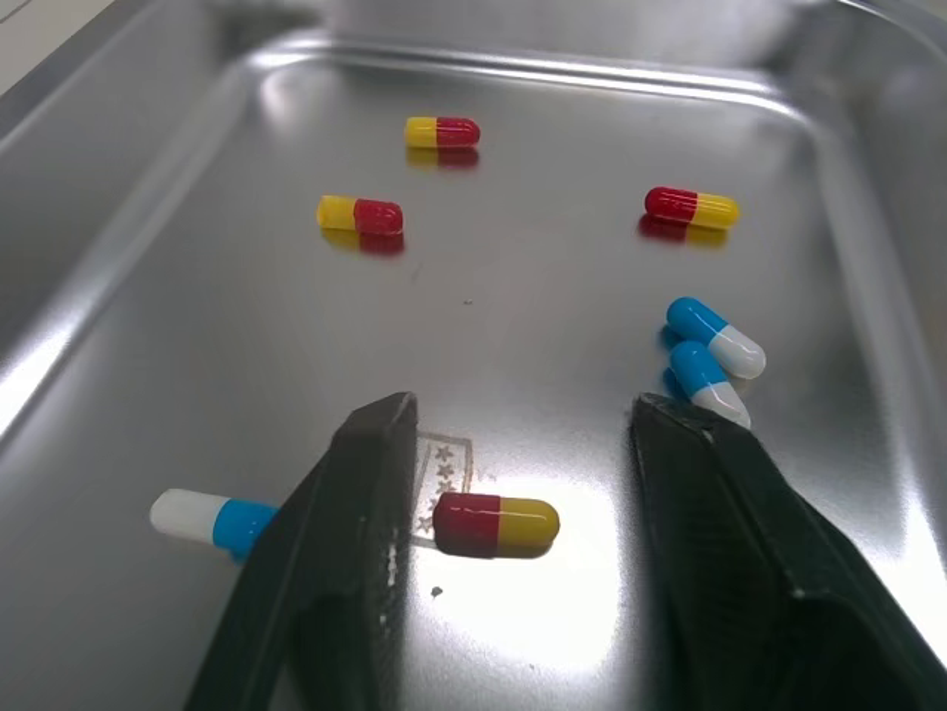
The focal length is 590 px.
Can u tell how long the red-and-yellow capsule at [475, 525] is
(in millimetres)
20 mm
Which is closer to the camera if you compare the red-yellow capsule at [425, 132] and the blue-white capsule at [222, 522]?
(a) the blue-white capsule (b) the red-yellow capsule
(a)
Is the red-and-yellow capsule at [475, 525] or the blue-and-white capsule at [691, 319] the nearer one?
(a) the red-and-yellow capsule (b) the blue-and-white capsule
(a)
